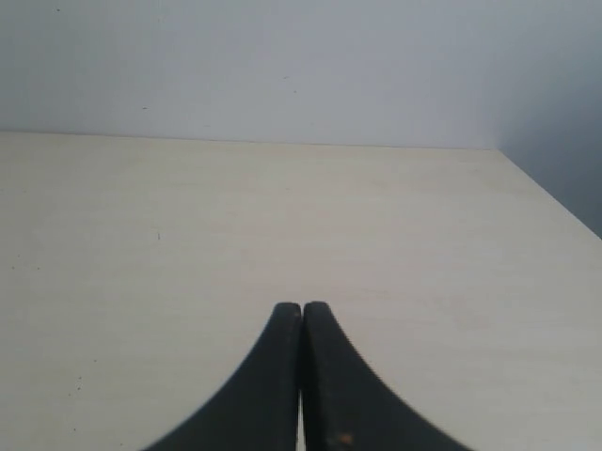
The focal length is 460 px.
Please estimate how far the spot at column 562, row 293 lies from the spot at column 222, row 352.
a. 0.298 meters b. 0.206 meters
a

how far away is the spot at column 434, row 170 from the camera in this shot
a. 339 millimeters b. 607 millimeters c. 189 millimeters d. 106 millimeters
b

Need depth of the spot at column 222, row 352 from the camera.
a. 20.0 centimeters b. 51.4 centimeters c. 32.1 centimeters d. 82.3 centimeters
c

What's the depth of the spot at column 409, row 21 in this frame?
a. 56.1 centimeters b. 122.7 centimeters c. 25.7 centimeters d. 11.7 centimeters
a

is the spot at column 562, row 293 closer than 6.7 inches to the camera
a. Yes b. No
b

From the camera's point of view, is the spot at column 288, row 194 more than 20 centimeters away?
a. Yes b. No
a

